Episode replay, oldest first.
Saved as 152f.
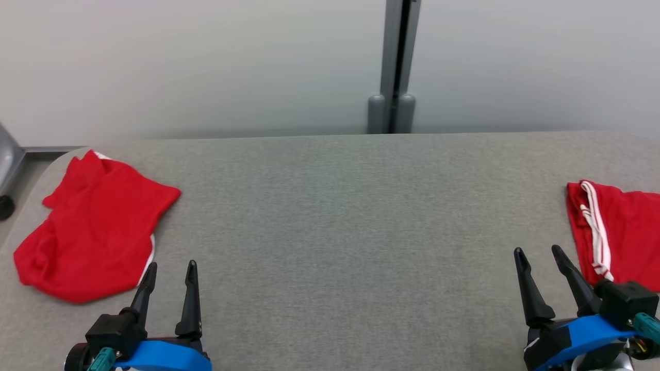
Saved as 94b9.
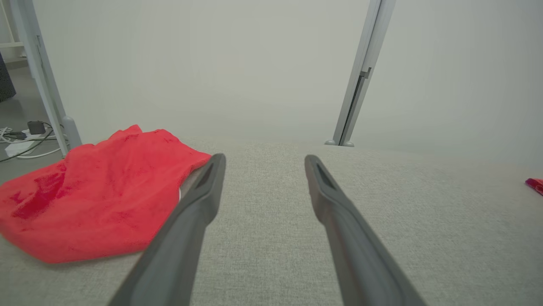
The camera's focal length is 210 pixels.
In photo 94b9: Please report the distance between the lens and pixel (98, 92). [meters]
Approximately 0.696 meters.
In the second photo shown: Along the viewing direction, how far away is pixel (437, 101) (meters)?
Close to 0.698 meters.
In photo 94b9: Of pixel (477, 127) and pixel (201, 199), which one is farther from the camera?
Pixel (477, 127) is farther.
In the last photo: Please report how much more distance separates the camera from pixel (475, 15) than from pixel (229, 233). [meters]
Roughly 0.345 meters farther from the camera.
